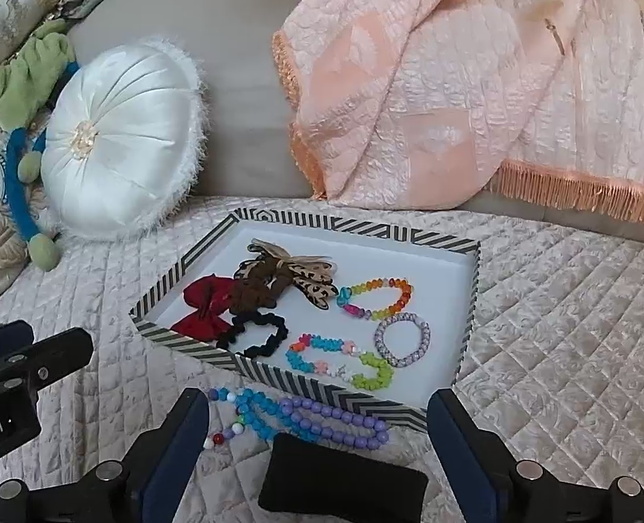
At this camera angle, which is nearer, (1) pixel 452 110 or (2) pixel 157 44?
(1) pixel 452 110

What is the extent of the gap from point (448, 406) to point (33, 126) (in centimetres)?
93.5

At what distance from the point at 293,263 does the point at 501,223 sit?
1.011 ft

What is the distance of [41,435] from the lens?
0.274 meters

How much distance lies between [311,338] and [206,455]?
5.61 inches

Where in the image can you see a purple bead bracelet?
[334,423]

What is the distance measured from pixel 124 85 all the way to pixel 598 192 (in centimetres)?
74.0

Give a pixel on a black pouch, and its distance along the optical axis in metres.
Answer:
(343,493), 0.198 metres

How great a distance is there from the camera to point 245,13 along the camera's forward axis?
531mm

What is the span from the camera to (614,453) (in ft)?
0.671

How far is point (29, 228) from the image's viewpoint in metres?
0.557

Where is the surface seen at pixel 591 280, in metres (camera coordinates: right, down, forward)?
(0.334, 0.014, 0.373)

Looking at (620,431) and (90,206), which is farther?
(90,206)

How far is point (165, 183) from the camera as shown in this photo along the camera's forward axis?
0.543m

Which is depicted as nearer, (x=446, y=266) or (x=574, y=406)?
(x=574, y=406)

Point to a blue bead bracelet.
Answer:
(258,414)

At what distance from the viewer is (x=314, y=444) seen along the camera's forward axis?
0.784ft

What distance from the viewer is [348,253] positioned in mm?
459

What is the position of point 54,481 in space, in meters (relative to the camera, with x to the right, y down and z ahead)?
(-0.253, 0.199, 0.236)

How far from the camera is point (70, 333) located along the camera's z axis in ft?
0.453
